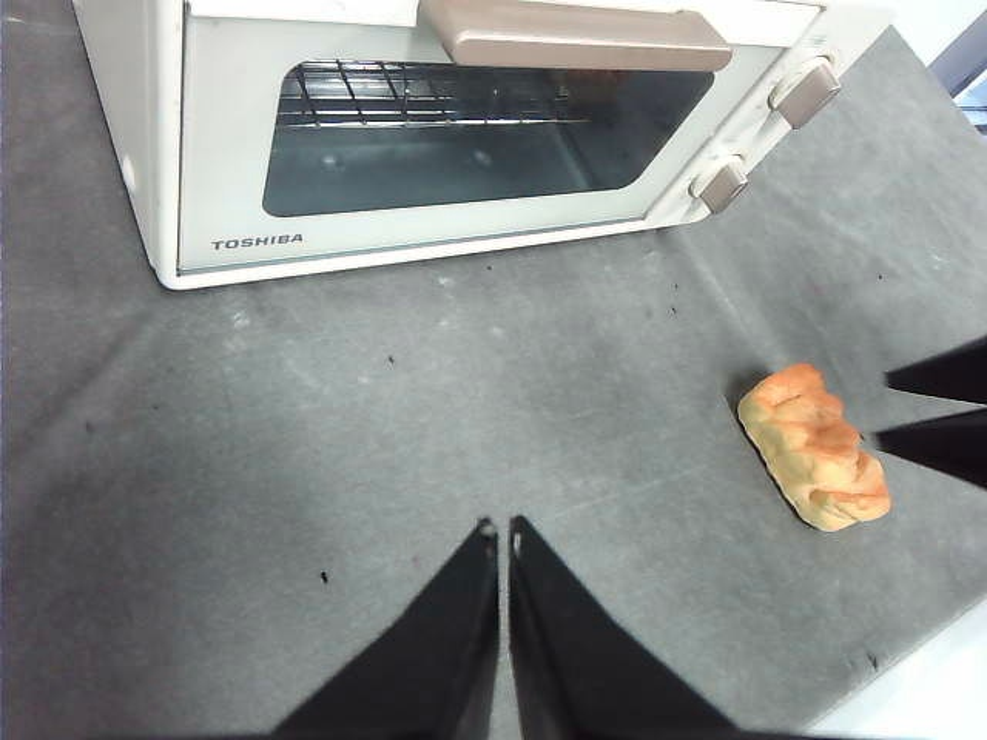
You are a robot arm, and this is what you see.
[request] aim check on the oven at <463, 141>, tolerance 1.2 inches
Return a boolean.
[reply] False
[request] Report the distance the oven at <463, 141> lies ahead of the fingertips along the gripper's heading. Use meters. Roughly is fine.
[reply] Estimated 0.37 meters.
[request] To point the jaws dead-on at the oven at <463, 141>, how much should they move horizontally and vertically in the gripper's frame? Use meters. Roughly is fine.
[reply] It's 0.03 meters to the left and 0.05 meters up in the gripper's frame.
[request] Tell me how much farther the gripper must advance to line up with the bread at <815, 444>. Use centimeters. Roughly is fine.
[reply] It's 27 centimeters.
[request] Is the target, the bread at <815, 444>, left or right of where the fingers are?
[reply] Easy: right.
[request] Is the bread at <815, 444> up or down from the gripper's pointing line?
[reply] Go down.
